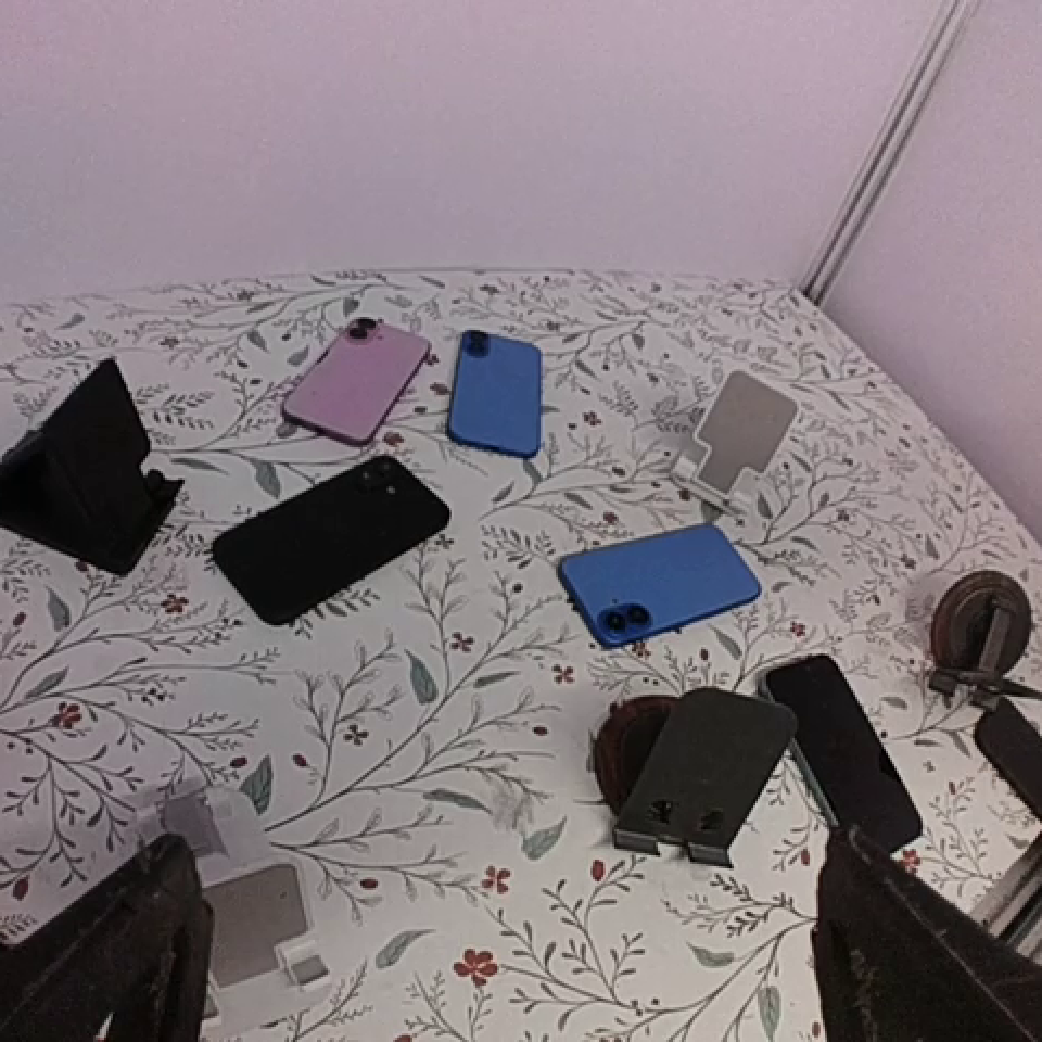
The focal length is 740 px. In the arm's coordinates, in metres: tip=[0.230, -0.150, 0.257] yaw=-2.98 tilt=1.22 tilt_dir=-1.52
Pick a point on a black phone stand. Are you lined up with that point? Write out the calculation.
Black phone stand: pixel (72, 489)
Going straight down, the gripper lands at: (350, 1009)
Offset right in the picture ~ -0.181 m
Offset up in the picture ~ 0.216 m
Picture right, in the arm's axes = (cos(yaw), sin(yaw)) = (cos(-2.98), sin(-2.98)) = (-0.987, -0.161)
Picture up, in the arm's axes = (-sin(yaw), cos(yaw)) = (0.161, -0.987)
Move = offset right * picture right + offset up * picture up = -0.181 * (-0.987, -0.161) + 0.216 * (0.161, -0.987) = (0.213, -0.184) m
Target = tip + move = (0.230, -0.150) + (0.213, -0.184) = (0.443, -0.334) m
Distance to move = sqrt(0.213**2 + (-0.184)**2) = 0.281 m
Lined up (within 0.02 m)? 0.281 >= 0.02, so no
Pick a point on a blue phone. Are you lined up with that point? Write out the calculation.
Blue phone: pixel (656, 585)
Going straight down, the gripper lands at: (350, 1009)
Offset right in the picture ~ 0.173 m
Offset up in the picture ~ 0.273 m
Picture right, in the arm's axes = (cos(yaw), sin(yaw)) = (cos(-2.98), sin(-2.98)) = (-0.987, -0.161)
Picture up, in the arm's axes = (-sin(yaw), cos(yaw)) = (0.161, -0.987)
Move = offset right * picture right + offset up * picture up = 0.173 * (-0.987, -0.161) + 0.273 * (0.161, -0.987) = (-0.127, -0.297) m
Target = tip + move = (0.230, -0.150) + (-0.127, -0.297) = (0.103, -0.447) m
Distance to move = sqrt((-0.127)**2 + (-0.297)**2) = 0.323 m
Lined up (within 0.02 m)? 0.323 >= 0.02, so no
